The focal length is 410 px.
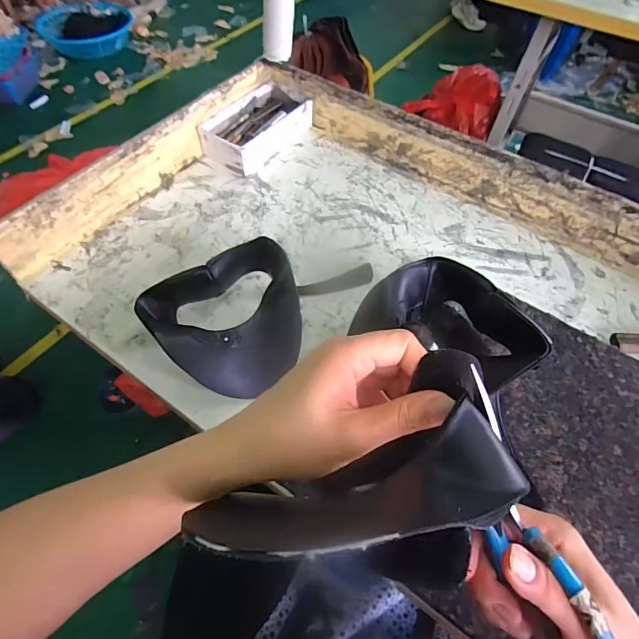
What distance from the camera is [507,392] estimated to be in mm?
455

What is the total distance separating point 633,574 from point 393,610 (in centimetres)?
31.0

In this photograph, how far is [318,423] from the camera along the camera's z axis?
0.215 metres

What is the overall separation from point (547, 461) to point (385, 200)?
0.438 meters

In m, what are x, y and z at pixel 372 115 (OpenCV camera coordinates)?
(0.092, -0.351, 0.700)

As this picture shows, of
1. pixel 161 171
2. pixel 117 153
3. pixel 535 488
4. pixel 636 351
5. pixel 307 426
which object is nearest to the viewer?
pixel 307 426

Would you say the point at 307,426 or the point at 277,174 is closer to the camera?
the point at 307,426

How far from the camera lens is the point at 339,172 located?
0.701 m

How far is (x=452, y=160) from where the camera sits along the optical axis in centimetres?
66.4

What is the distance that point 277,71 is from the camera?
0.752 meters

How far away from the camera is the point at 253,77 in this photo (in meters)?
0.740

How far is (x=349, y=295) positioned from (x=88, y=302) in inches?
13.62

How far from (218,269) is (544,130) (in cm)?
220.7

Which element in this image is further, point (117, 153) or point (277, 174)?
point (277, 174)

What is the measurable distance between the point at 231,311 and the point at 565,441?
0.411 m

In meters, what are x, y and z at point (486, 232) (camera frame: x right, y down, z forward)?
(0.258, -0.134, 0.628)

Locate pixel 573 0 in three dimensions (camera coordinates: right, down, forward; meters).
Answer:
(0.883, -1.109, 1.416)

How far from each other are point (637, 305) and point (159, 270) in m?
0.661

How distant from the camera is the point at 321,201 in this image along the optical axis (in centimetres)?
65.7

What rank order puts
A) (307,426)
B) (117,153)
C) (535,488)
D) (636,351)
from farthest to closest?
(117,153), (636,351), (535,488), (307,426)

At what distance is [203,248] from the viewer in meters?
0.595

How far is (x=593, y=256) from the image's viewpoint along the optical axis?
61.1 cm

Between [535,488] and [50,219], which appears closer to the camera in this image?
[535,488]
